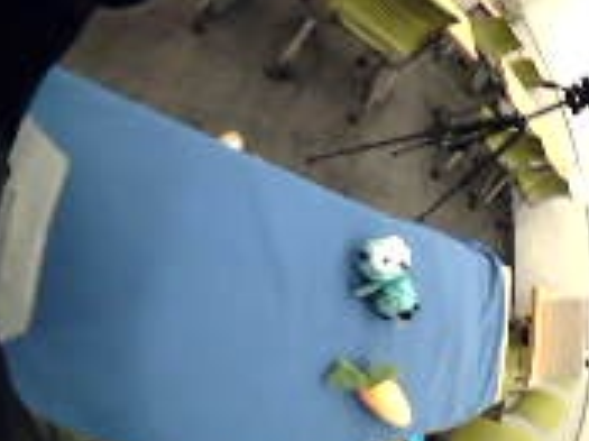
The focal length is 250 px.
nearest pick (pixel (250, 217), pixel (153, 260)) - pixel (153, 260)
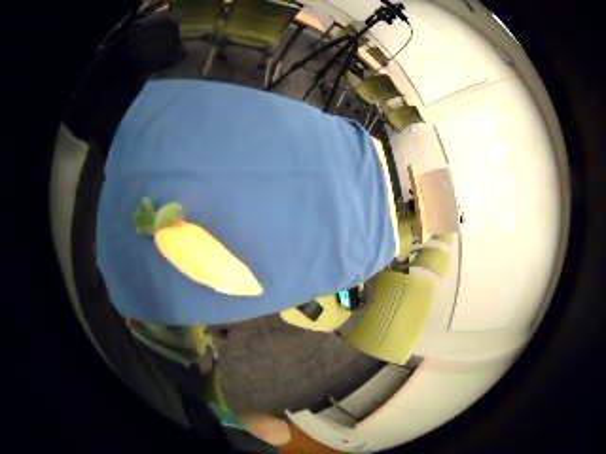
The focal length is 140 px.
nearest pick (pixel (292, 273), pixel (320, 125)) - pixel (292, 273)
